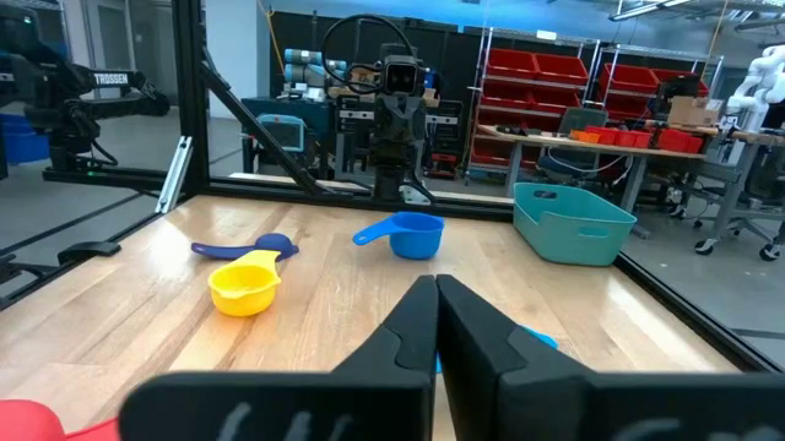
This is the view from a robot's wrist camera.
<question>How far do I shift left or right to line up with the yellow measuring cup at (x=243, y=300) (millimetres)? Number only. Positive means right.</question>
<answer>-155</answer>
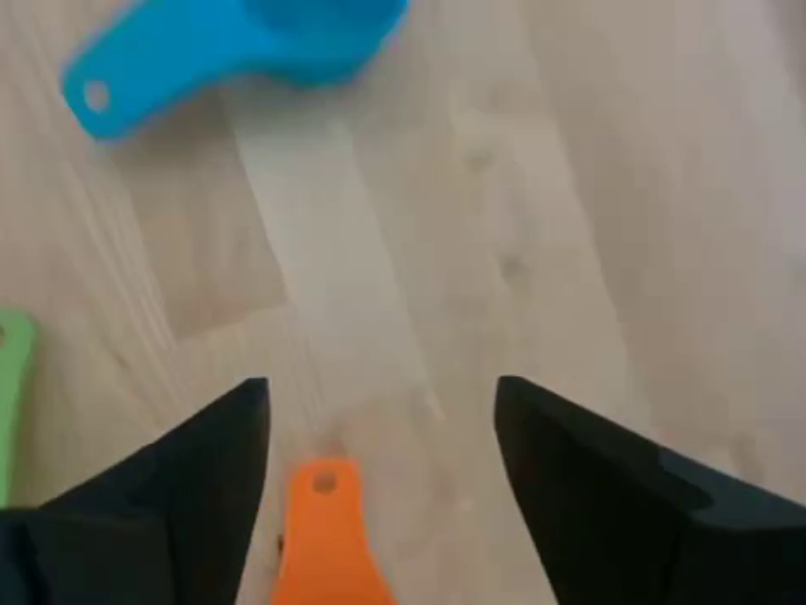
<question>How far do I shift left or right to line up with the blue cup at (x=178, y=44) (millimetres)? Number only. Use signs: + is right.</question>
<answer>-60</answer>
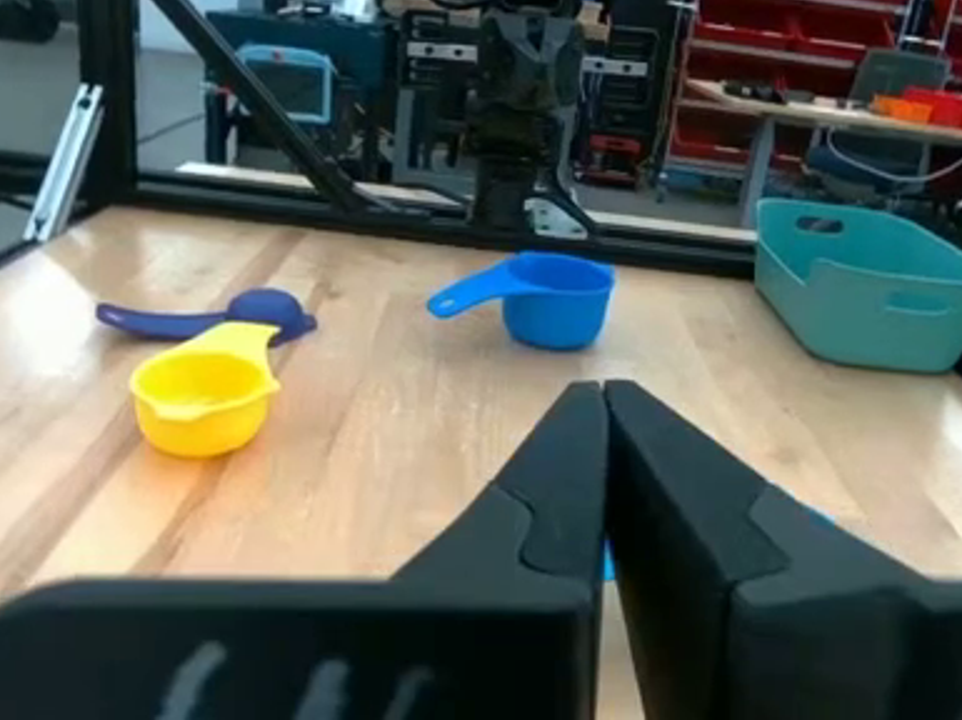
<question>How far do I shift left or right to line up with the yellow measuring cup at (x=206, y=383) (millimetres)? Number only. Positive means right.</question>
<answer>-176</answer>
